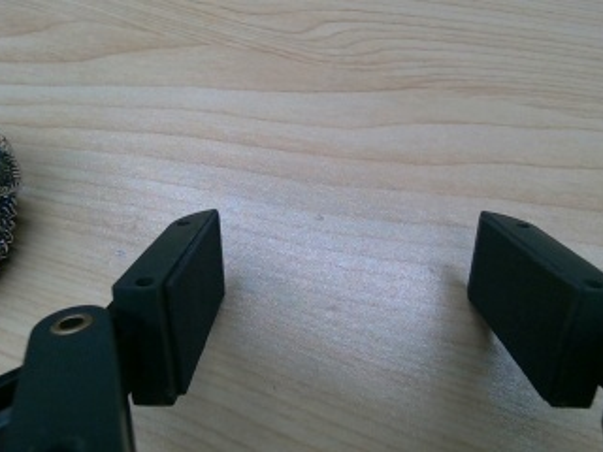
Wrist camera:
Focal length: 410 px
- Estimate the depth separation of the spot at <251, 315> relative to the spot at <541, 283>. Measure in meters.
- 0.035 m
- Estimate the depth separation of the spot at <151, 98> relative to the spot at <479, 298>. Measure in meters.
- 0.040 m
- Checking: how far is the spot at <151, 98> from the spot at <541, 283>? Measure in meters.
- 0.128 m
